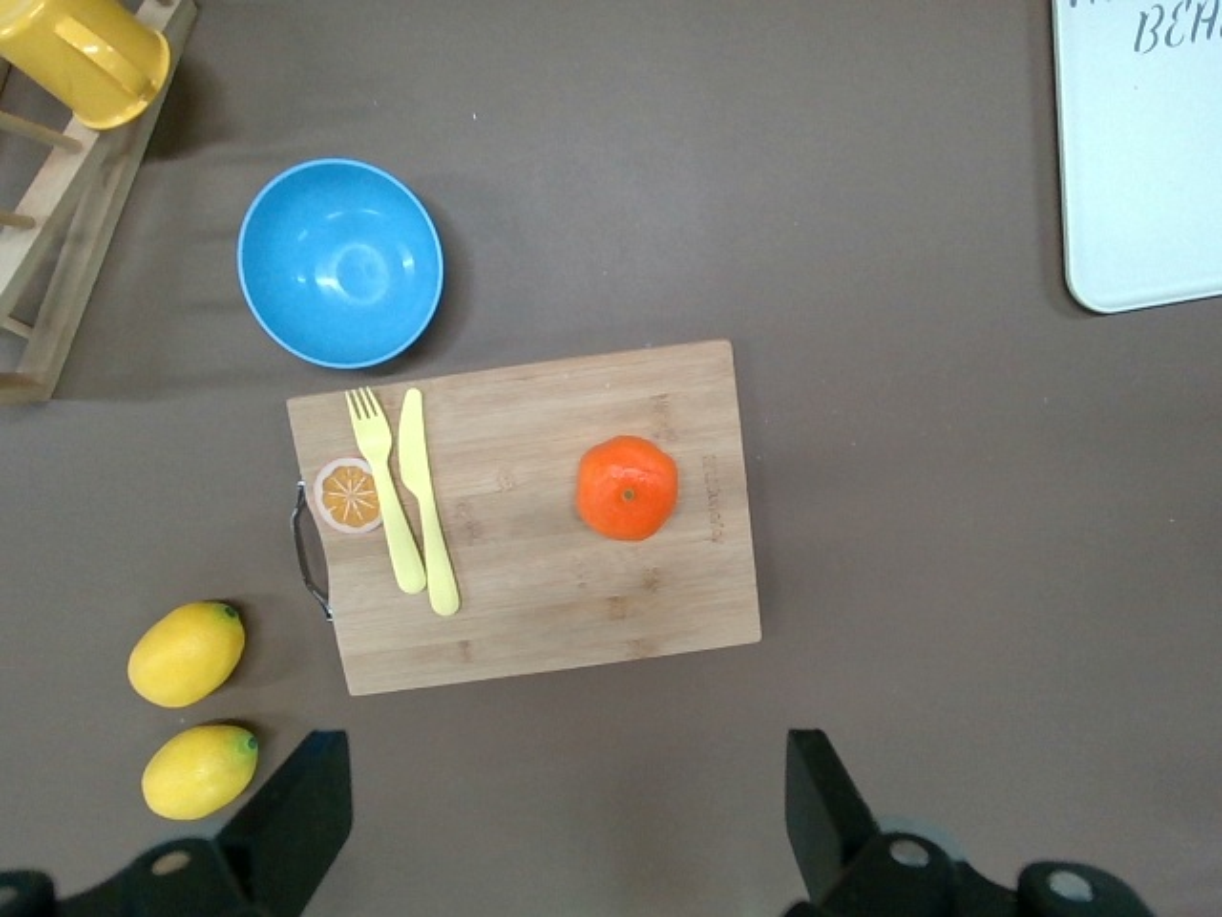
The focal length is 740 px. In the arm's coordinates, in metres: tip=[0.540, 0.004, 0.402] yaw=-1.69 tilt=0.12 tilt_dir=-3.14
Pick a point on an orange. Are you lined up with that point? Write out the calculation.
Orange: pixel (625, 476)
Where the gripper would land: (594, 451)
Error right in the picture: about 0.021 m
Error up in the picture: about -0.014 m
Picture right, in the arm's axes = (cos(yaw), sin(yaw)) = (cos(-1.69), sin(-1.69)) = (-0.119, -0.993)
Picture up, in the arm's axes = (-sin(yaw), cos(yaw)) = (0.993, -0.119)
Move = error right * picture right + error up * picture up = 0.021 * (-0.119, -0.993) + (-0.014) * (0.993, -0.119) = (-0.016, -0.019) m
New position = tip + move = (0.540, 0.004) + (-0.016, -0.019) = (0.524, -0.015) m
Distance to move = sqrt((-0.016)^2 + (-0.019)^2) = 0.025 m
Lined up (within 0.02 m)? 0.025 >= 0.02, so no
